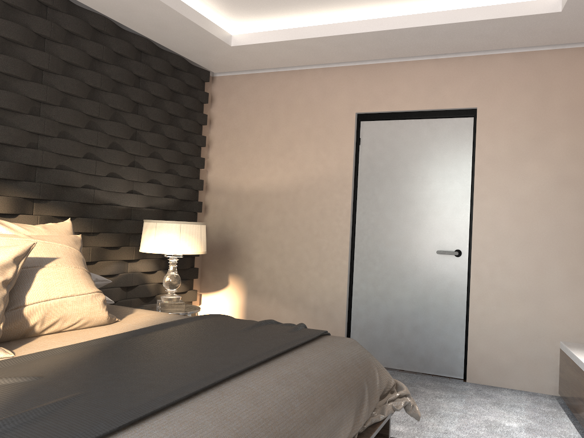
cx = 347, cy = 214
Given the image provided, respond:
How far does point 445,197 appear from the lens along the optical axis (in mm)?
3965

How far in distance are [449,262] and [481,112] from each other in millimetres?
1189

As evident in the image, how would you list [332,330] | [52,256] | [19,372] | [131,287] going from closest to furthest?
[19,372] → [52,256] → [131,287] → [332,330]

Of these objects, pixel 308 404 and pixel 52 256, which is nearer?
pixel 308 404

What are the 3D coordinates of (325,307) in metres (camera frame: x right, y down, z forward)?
(-0.19, 0.79, 4.24)

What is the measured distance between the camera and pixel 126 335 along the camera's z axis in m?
1.96

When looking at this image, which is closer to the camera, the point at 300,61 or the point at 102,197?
the point at 102,197

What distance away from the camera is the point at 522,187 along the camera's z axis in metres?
3.71

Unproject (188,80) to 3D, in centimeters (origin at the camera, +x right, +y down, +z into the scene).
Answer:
(-137, -116, 433)

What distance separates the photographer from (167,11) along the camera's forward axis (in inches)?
132

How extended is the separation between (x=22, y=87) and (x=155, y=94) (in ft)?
3.60

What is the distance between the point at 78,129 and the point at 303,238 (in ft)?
6.21

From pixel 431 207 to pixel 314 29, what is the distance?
162cm

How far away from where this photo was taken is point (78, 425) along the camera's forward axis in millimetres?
1168

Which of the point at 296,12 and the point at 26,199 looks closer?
the point at 26,199

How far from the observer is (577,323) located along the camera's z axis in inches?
139

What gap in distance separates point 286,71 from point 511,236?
240 cm

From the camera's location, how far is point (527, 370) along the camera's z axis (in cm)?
364

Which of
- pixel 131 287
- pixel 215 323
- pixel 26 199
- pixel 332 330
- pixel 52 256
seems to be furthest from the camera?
pixel 332 330

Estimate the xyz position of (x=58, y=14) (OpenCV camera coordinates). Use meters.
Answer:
(-1.82, -1.26, 3.16)

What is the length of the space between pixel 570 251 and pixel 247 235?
105 inches

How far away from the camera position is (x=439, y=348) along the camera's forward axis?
12.9ft

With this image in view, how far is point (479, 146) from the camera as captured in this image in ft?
12.6
